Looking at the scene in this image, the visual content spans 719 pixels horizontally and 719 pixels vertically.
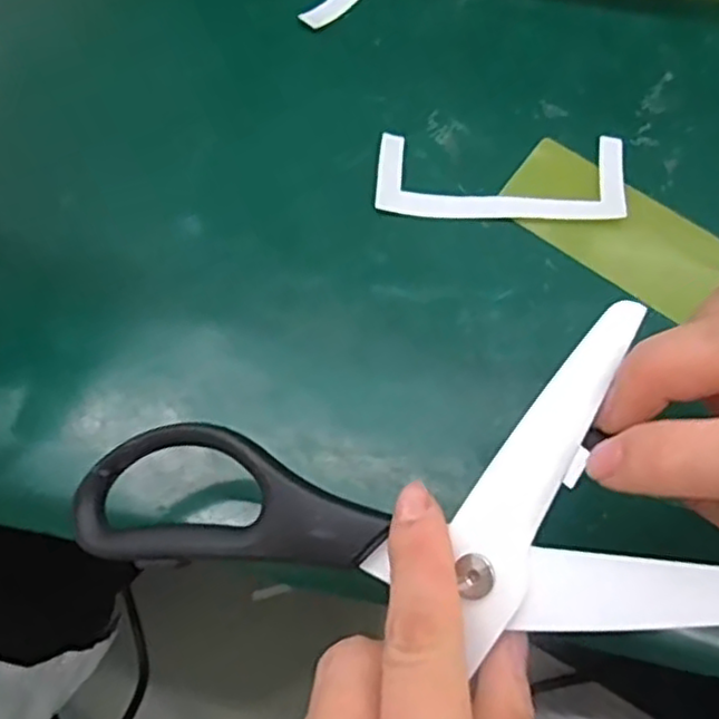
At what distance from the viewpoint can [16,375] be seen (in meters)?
0.281

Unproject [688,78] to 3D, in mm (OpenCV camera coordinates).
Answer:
(139, -119, 295)

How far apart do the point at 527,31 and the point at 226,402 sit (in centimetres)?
19.9

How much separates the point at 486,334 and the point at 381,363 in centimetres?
4.0

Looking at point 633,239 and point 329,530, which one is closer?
point 329,530

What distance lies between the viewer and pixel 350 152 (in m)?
0.294

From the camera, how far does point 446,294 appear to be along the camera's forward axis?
0.280m

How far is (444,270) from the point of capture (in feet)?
0.921

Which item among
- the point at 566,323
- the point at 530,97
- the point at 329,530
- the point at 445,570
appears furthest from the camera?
the point at 530,97

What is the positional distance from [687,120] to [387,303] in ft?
0.484

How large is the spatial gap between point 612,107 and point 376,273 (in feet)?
0.405

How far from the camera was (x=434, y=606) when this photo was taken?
16.6 cm

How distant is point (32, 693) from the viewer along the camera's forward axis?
1.802 feet

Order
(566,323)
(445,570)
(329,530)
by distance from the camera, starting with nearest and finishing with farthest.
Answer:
(445,570), (329,530), (566,323)

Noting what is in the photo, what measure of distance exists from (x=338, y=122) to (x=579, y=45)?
0.358 feet

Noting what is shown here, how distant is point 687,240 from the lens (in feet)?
0.893

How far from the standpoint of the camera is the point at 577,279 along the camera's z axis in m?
0.275

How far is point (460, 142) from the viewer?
298 mm

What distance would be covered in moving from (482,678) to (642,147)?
21.2 centimetres

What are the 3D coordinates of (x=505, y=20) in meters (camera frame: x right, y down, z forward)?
(0.064, -0.149, 0.311)

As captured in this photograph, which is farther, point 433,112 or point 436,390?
point 433,112

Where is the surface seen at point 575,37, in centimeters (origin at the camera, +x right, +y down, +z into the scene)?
(9.3, -13.9, 30.3)

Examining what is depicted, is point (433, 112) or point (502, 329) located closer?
point (502, 329)
